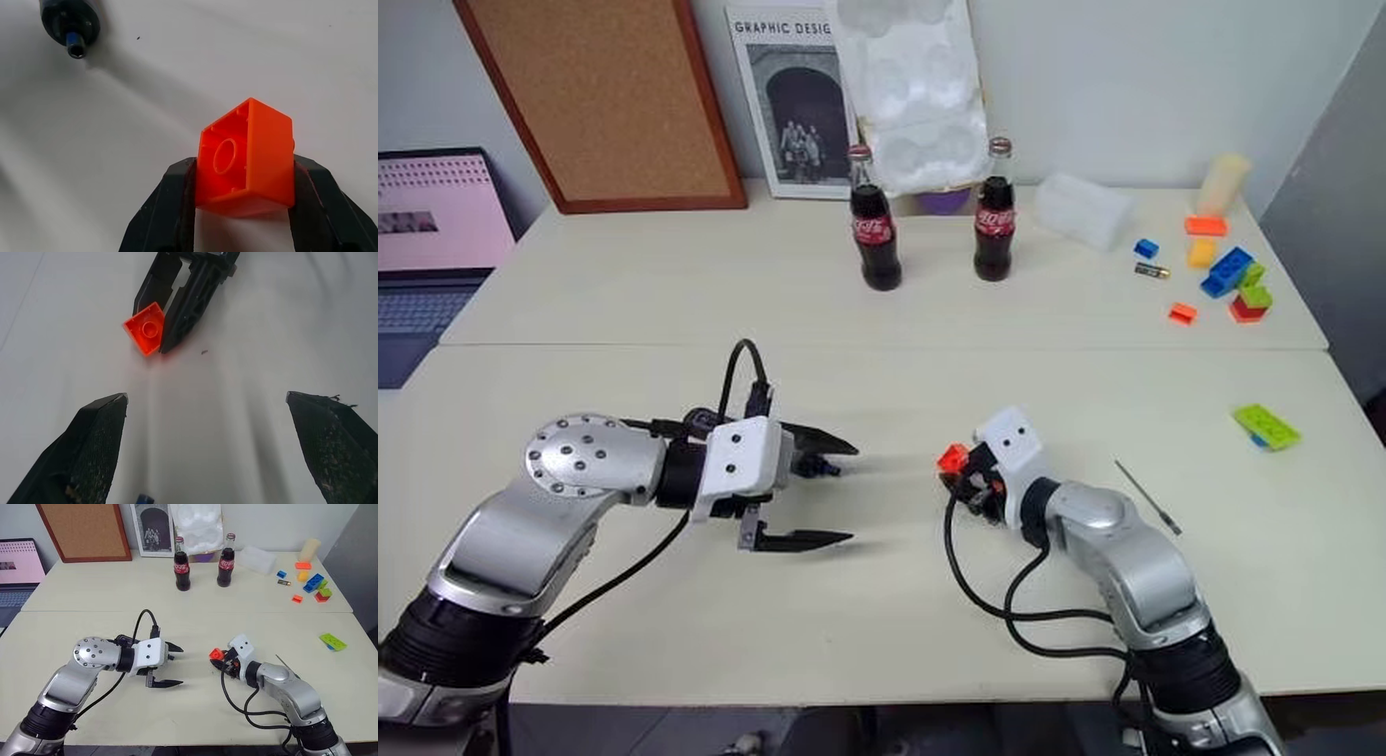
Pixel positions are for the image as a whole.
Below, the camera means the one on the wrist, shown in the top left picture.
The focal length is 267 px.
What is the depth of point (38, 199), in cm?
13.0
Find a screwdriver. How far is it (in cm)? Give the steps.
Pixel: (67, 12)
Opposite edges: (42, 22), (98, 9)
Apparent size = sqrt((98 - 42)^2 + (22 - 9)^2) = 57 px
Real size: about 3.6 cm
Distance = focal length * real size / apparent size = 267 * 3.6 / 57 = 16.9 cm
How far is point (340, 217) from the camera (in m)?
0.063
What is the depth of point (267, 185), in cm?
7.6
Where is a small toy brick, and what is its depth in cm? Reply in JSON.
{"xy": [246, 159], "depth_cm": 8.3}
